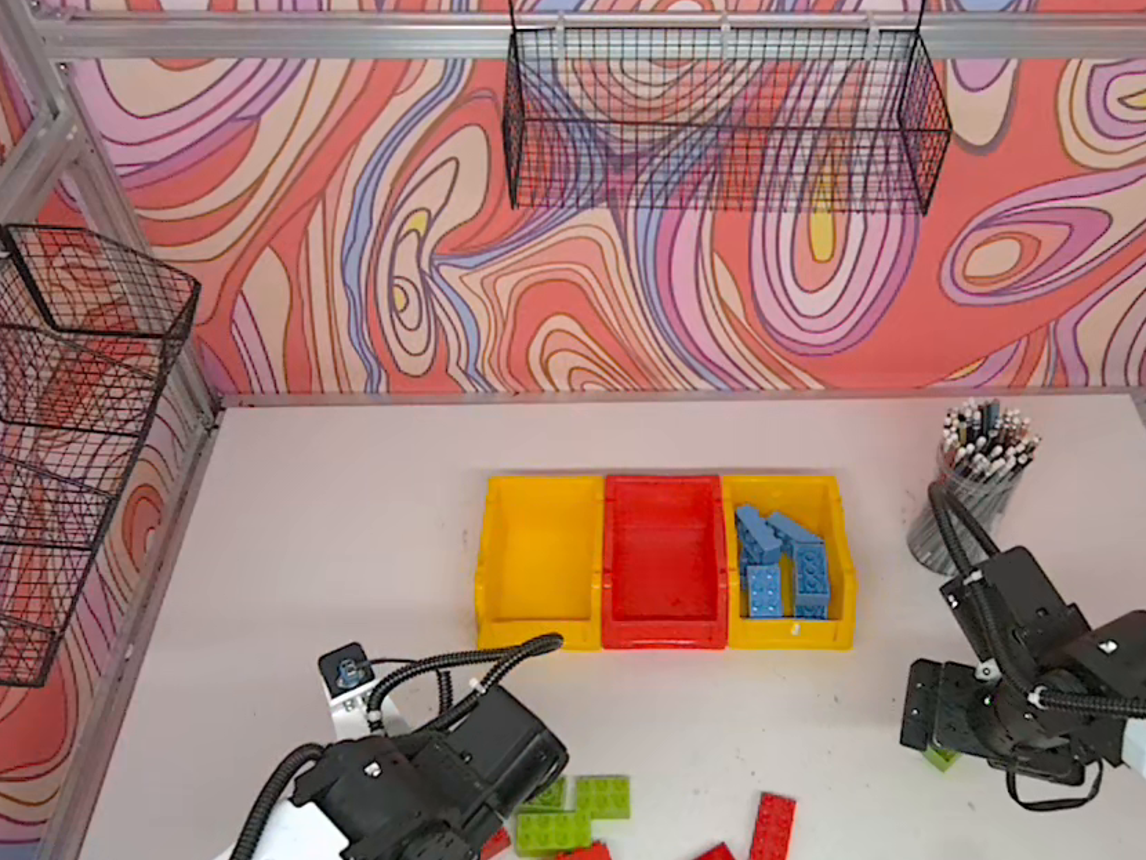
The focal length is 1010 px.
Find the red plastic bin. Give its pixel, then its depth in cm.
(666, 537), 112.1 cm
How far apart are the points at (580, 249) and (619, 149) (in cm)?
12.4
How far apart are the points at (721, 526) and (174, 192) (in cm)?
66.7
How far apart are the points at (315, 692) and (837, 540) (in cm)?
54.5
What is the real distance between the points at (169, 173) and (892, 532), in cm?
85.5
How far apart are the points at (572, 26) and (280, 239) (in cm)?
41.8
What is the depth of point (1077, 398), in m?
1.278
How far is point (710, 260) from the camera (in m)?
1.149
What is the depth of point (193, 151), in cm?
103.2
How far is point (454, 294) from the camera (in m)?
1.179
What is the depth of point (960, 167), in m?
1.056
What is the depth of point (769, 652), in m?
0.995
